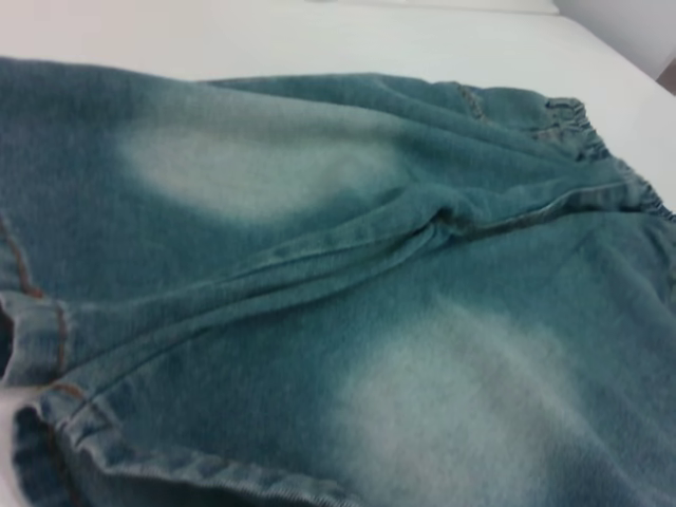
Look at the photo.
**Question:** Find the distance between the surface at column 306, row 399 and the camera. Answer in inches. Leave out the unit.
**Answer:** 10.6

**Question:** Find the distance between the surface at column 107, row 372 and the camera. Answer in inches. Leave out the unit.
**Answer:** 9.1

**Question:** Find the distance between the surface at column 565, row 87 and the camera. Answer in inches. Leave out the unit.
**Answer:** 26.5

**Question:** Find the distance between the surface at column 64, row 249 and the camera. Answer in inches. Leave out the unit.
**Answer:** 10.8

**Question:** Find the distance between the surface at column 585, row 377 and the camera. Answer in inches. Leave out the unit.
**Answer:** 13.7

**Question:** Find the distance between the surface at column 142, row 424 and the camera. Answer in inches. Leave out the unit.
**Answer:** 9.1

